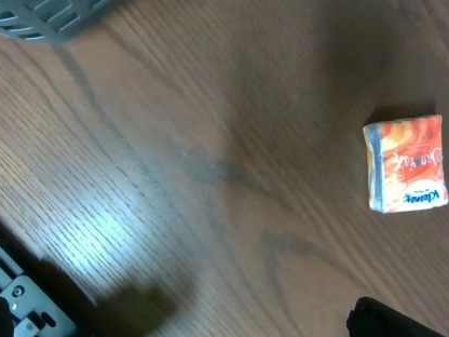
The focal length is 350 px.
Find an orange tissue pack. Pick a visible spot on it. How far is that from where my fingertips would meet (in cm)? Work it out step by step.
Where the fingertips would meet: at (174, 319), depth ≈ 9.5 cm
Orange tissue pack: at (404, 140), depth ≈ 26.9 cm
Ahead = object depth − fingertip depth = 26.9 − 9.5 = 17.4 cm
Right of the fingertips ≈ 17.6 cm
Down from the fingertips ≈ -7.6 cm
Total distance = √(ahead² + right² + down²) = √(17.4² + 17.6² + (-7.6)²) = 25.9 cm
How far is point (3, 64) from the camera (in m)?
0.31
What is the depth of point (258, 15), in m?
0.30
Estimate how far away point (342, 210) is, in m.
0.31
